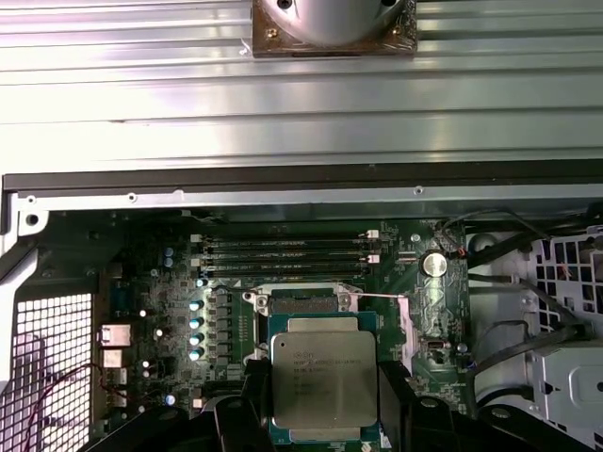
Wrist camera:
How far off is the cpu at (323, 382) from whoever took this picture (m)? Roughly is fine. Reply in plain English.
Looking through the camera, the cpu at (323, 382) is about 0.15 meters away.
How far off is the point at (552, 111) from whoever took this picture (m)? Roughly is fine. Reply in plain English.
Looking through the camera, the point at (552, 111) is about 0.35 meters away.
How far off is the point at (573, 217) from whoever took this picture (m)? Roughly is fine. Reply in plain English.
Looking through the camera, the point at (573, 217) is about 0.31 meters away.
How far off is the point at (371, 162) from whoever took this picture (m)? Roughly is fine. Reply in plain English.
Looking through the camera, the point at (371, 162) is about 0.35 meters away.
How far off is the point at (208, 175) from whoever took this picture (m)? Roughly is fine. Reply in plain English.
Looking through the camera, the point at (208, 175) is about 0.18 meters away.
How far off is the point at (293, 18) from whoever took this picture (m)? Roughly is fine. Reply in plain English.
Looking through the camera, the point at (293, 18) is about 0.34 meters away.
